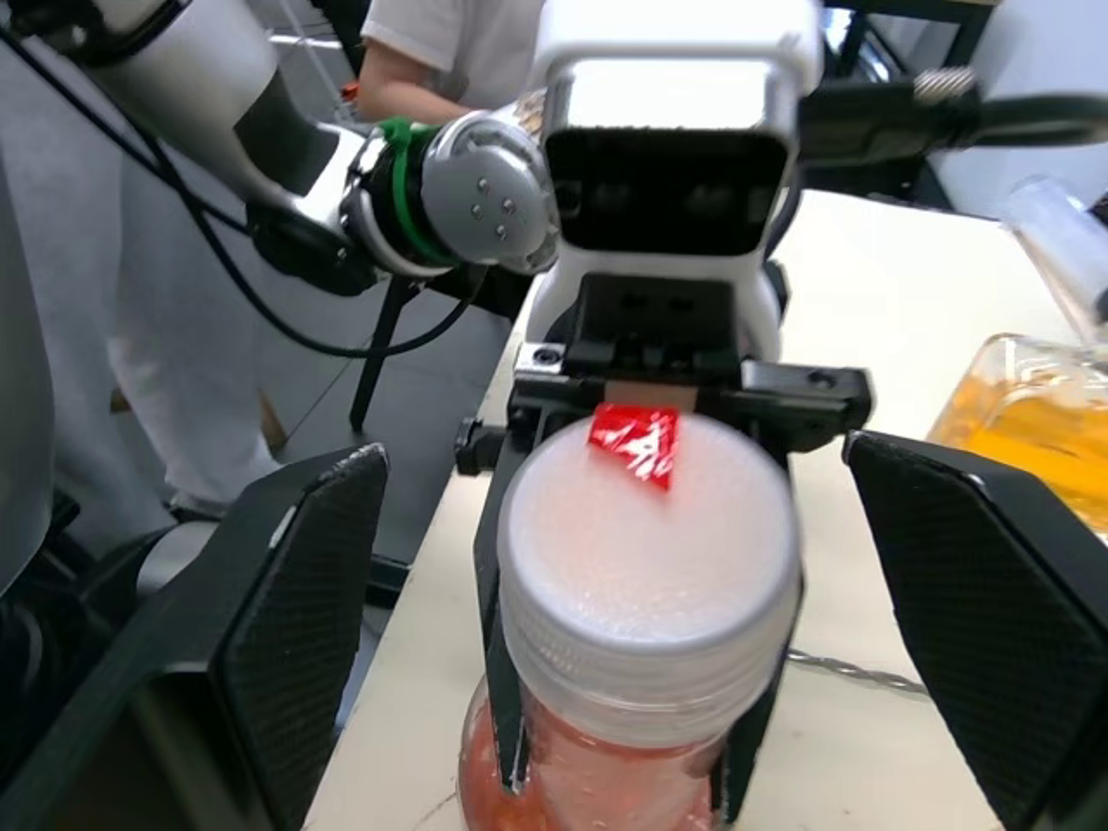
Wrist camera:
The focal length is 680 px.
Determine whether the white cap seen at (648, 598) is narrower than 2.1 cm. Yes or no?
no
Estimate depth: the white cap seen at (648, 598). I need it in centimetres. Roughly is fine. Just the number.
7
